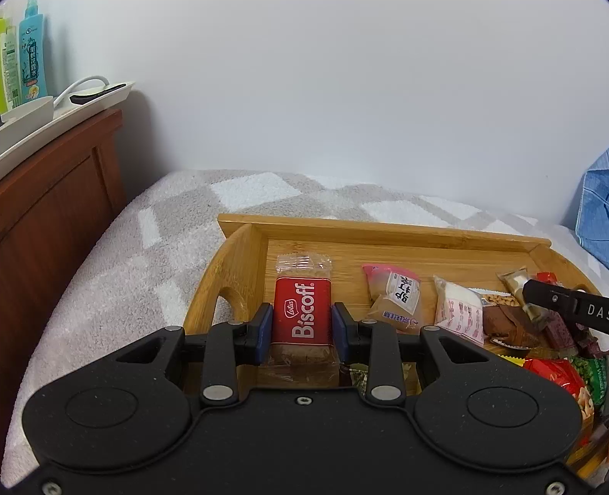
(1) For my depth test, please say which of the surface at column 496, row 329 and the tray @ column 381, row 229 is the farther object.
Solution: tray @ column 381, row 229
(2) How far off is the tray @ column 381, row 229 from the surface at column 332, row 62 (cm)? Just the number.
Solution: 22.4
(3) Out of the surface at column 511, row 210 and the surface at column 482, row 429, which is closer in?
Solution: surface at column 482, row 429
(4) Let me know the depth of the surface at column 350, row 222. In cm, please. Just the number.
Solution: 24.1
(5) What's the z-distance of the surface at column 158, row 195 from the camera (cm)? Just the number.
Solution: 32.2
